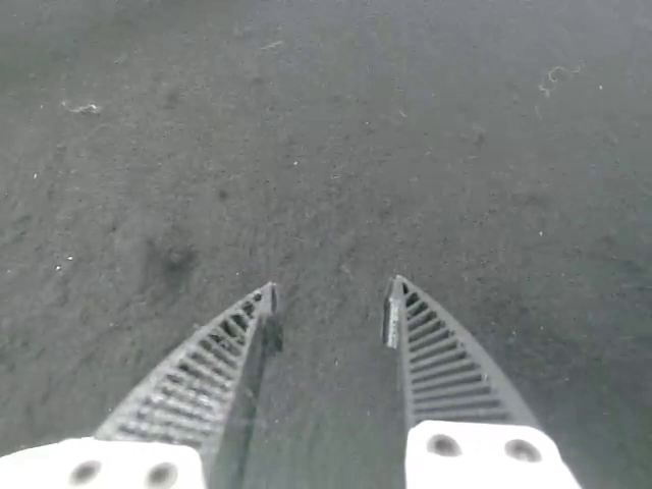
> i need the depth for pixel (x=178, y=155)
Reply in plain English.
Pixel (x=178, y=155) sits about 25 centimetres away.
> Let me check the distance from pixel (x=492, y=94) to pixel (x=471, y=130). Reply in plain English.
Looks like 3 centimetres.
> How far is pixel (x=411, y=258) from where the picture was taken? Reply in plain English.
About 21 centimetres from the camera.
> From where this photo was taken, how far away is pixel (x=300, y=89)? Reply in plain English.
Pixel (x=300, y=89) sits about 27 centimetres away.
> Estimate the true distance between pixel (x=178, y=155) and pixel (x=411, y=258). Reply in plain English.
The distance is about 14 centimetres.
